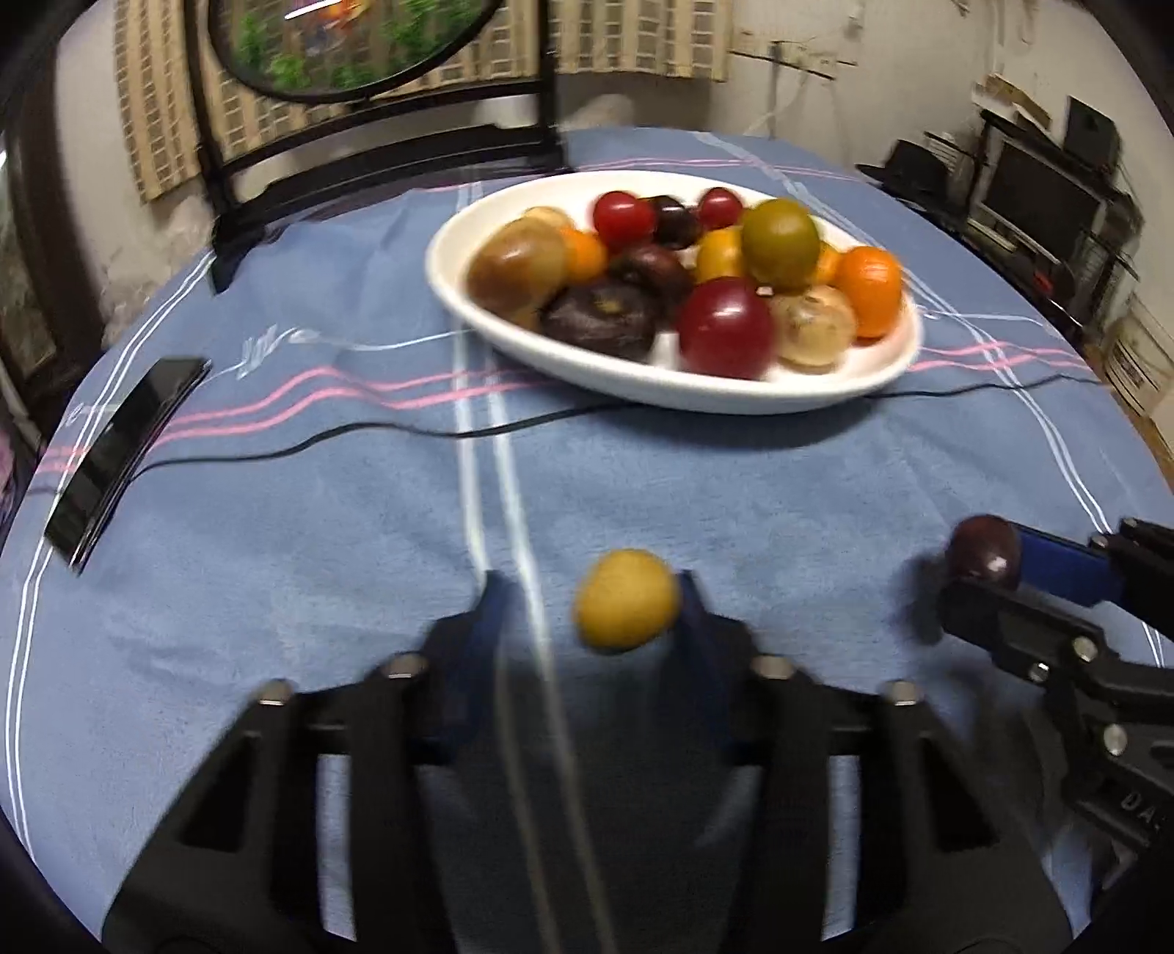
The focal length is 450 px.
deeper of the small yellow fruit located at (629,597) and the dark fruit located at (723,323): the dark fruit
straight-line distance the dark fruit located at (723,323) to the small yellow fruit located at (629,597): 10 centimeters
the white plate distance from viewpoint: 13 centimeters
